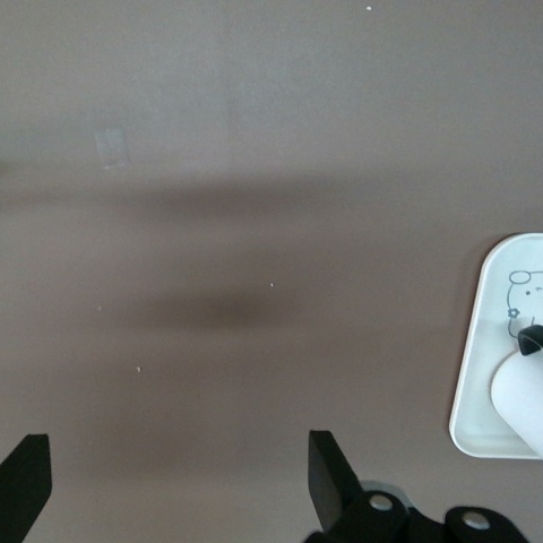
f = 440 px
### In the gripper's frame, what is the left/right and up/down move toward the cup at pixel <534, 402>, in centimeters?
right 27.1 centimetres; down 5.5 centimetres

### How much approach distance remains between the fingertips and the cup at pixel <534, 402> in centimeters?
approximately 18.2 centimetres

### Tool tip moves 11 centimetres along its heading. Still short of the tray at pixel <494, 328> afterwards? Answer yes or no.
yes

